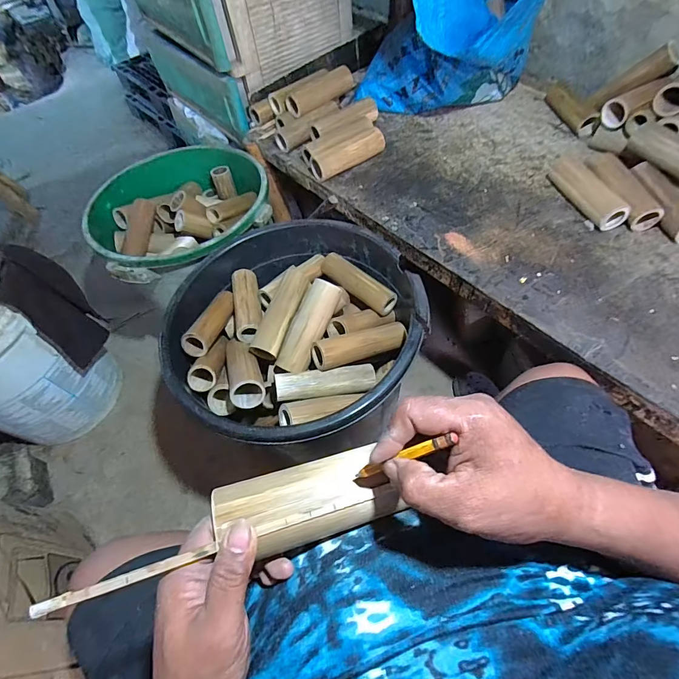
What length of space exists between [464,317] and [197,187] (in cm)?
88.6

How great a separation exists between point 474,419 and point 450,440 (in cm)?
1.9

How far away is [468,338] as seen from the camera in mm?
1162

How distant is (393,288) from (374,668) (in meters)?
0.665

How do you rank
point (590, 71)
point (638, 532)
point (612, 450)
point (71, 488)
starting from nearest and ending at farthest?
1. point (638, 532)
2. point (612, 450)
3. point (590, 71)
4. point (71, 488)

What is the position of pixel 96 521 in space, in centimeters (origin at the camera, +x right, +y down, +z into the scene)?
(-65.8, 49.2, 103.5)

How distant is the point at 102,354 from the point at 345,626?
1.205m

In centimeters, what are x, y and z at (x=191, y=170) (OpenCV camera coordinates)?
(-43.2, -49.6, 111.9)

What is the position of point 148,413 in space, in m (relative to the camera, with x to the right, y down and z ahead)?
(-0.607, 0.235, 1.217)

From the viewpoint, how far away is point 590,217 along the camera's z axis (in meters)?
0.731

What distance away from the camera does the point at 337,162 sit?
0.863 metres

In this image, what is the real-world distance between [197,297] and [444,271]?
0.489 metres

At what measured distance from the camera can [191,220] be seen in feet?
3.179

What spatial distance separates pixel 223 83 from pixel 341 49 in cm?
36.4

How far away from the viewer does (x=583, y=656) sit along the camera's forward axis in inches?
7.84

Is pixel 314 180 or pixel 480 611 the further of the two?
pixel 314 180

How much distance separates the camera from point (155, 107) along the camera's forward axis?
2.049 metres

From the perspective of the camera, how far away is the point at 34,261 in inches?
36.91

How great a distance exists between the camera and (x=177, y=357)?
68.9 cm

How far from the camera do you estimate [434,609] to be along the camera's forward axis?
23.5 cm

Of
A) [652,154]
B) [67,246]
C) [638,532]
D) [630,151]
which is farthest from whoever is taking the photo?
[67,246]

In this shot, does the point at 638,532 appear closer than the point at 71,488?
Yes

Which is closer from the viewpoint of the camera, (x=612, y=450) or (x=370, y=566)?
(x=370, y=566)
